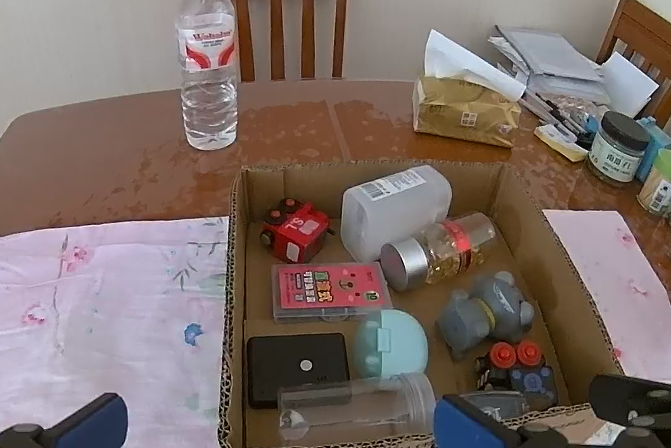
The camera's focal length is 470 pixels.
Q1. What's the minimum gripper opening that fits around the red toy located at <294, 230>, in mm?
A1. around 52 mm

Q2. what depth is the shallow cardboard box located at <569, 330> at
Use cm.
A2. around 30.1 cm

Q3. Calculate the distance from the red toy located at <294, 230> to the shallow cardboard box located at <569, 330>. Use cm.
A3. around 22.8 cm

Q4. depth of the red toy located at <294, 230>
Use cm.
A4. around 37.1 cm

